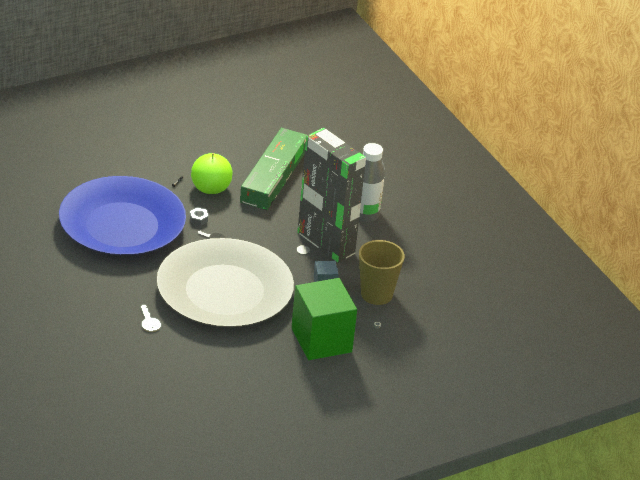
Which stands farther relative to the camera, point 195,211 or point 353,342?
point 195,211

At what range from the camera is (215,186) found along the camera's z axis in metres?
3.786

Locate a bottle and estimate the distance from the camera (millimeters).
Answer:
[372,183], 3747 millimeters

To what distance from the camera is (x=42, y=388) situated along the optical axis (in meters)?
3.432

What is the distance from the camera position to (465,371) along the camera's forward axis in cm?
353.3

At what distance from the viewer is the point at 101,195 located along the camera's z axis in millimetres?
3776

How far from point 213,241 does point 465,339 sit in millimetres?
423

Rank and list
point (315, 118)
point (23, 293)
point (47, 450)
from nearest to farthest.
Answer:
point (47, 450), point (23, 293), point (315, 118)

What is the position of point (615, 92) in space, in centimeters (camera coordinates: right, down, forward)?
(44.8, -22.3, 362.2)

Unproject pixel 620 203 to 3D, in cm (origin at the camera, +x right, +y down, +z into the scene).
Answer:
(46.3, -5.6, 368.7)

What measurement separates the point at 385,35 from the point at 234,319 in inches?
33.86

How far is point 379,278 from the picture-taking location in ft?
11.792

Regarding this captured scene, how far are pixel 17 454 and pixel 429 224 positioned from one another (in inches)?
32.61

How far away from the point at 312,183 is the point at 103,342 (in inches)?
16.48

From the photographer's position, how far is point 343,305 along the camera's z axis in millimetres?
3497

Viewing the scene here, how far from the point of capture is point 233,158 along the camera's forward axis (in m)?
3.897

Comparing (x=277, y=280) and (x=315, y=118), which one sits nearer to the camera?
(x=277, y=280)

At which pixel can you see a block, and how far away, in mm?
[325, 270], 3641 mm

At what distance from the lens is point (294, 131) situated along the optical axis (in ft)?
12.834
